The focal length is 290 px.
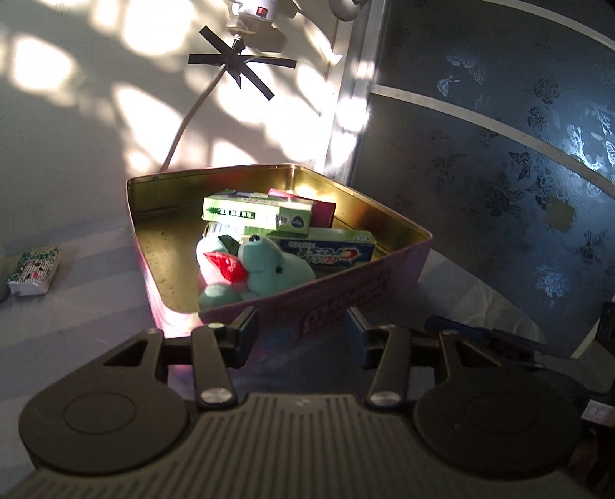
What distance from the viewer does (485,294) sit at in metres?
0.363

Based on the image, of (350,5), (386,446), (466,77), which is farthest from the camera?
(466,77)

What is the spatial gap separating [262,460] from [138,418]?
29mm

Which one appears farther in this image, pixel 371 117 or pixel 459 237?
pixel 371 117

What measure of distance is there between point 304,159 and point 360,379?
0.561 meters

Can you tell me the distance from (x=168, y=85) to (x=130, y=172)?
0.156m

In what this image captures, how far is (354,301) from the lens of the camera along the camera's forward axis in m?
0.258

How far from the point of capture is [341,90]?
583 millimetres

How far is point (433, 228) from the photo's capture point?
57.2 centimetres

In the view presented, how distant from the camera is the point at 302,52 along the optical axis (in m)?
0.510

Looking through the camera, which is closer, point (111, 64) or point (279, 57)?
point (111, 64)

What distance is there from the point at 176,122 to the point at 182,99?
1.60 inches

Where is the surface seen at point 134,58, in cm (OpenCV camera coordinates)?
(-25.2, -28.6, 30.8)

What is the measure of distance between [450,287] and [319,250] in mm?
198

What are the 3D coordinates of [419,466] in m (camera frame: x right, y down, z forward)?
(0.022, 0.041, 0.039)

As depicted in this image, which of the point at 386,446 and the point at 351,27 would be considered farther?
the point at 351,27

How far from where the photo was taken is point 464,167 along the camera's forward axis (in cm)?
48.5

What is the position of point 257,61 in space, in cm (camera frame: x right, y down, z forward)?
(-8.2, -35.2, 45.4)

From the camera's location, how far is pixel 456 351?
7.9 cm

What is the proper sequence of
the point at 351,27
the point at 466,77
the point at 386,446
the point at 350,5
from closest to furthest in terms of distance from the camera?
the point at 386,446 → the point at 350,5 → the point at 466,77 → the point at 351,27

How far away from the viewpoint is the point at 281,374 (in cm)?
21.3

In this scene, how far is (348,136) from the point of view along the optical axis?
0.643 meters

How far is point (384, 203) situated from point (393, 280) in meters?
0.393
